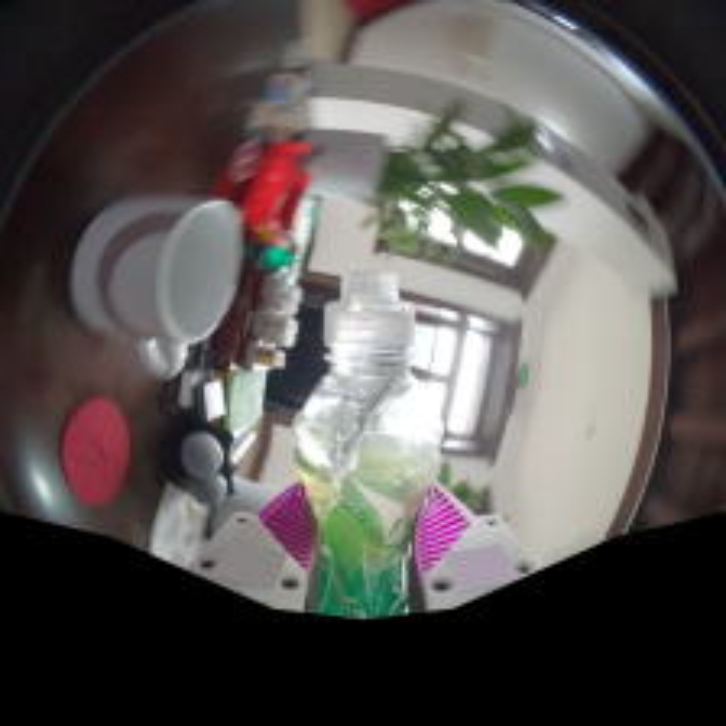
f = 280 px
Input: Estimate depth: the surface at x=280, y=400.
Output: 0.83 m.
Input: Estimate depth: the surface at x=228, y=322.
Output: 0.33 m.
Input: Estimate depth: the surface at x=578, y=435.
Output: 2.07 m.
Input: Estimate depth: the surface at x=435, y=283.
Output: 3.20 m.
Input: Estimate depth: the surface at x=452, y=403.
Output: 3.40 m.
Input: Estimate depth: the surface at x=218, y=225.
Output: 0.14 m.
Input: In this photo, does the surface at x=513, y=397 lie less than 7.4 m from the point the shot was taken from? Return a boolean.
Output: True
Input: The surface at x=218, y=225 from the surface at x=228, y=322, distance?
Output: 0.21 m.
